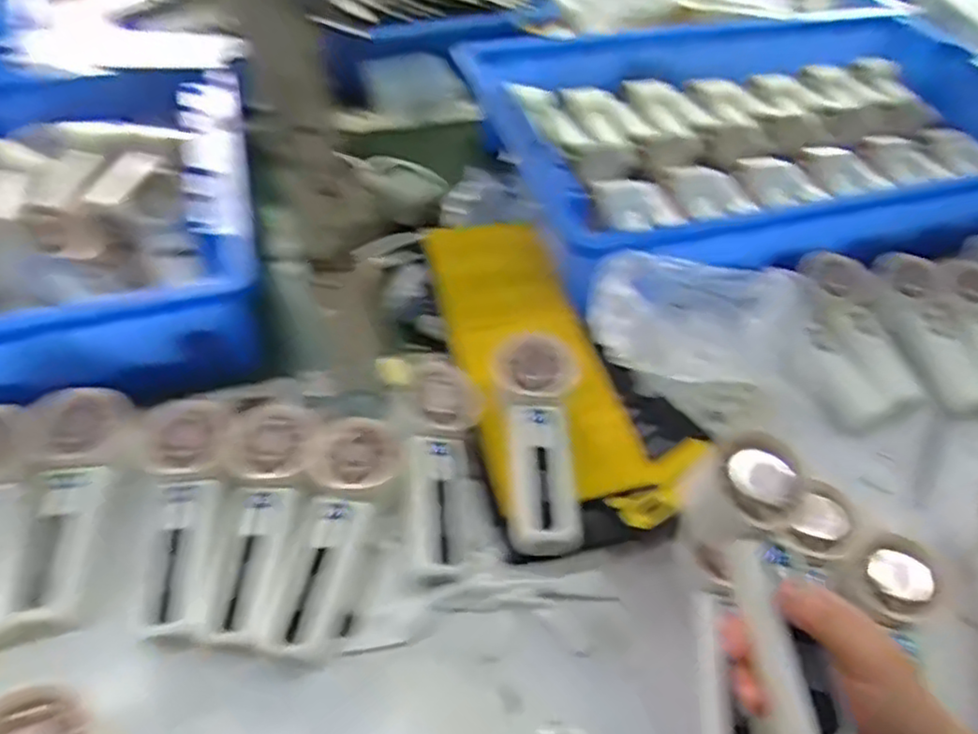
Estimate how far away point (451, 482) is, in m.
0.468
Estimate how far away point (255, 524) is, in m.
0.446
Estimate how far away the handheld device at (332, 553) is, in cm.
45.8
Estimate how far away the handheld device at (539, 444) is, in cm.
48.7
